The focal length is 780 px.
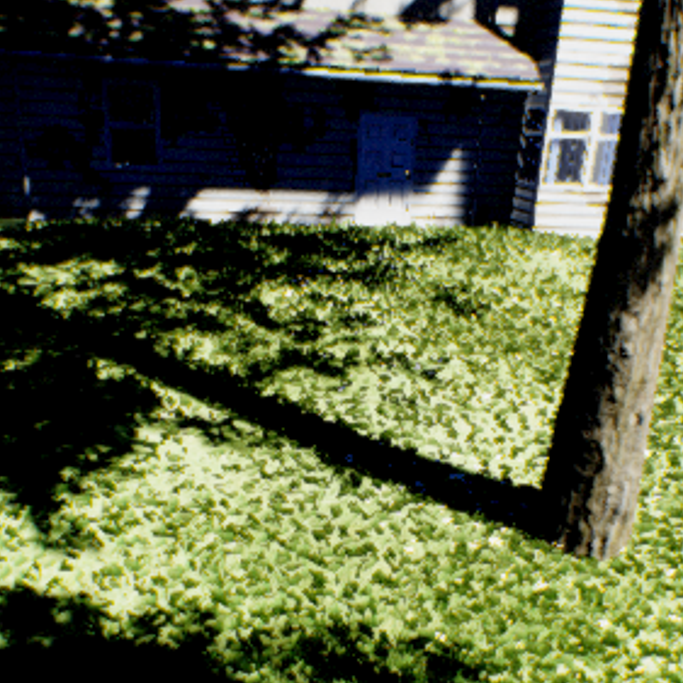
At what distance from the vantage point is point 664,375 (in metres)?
10.1

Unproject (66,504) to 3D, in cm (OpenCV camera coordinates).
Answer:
(-233, 142, 652)

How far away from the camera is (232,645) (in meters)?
5.12

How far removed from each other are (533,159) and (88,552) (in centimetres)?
1390

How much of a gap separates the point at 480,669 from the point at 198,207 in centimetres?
1269

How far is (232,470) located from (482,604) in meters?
2.66

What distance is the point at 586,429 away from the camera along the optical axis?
619 cm

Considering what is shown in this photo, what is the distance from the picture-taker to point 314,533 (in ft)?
21.0

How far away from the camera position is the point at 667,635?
5543 millimetres

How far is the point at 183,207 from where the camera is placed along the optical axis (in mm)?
16133

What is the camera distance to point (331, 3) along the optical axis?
15738 millimetres

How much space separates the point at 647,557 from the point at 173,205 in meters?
12.2

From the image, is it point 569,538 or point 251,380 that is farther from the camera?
point 251,380

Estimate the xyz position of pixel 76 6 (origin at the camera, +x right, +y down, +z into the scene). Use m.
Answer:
(-4.57, -5.65, 14.50)

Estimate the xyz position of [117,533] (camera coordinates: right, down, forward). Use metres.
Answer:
(-1.82, 1.59, 6.20)

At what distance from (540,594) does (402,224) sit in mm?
12119

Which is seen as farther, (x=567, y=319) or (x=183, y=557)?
(x=567, y=319)

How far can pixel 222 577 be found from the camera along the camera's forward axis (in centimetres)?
586

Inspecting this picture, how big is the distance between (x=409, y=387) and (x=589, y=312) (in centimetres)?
332

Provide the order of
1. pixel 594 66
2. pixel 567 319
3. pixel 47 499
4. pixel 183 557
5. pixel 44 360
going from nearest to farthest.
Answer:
pixel 183 557, pixel 47 499, pixel 44 360, pixel 567 319, pixel 594 66

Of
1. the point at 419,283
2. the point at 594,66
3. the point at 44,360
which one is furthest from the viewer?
the point at 594,66

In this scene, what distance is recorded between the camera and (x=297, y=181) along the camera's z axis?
16.5 meters

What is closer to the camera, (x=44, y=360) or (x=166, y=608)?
(x=166, y=608)
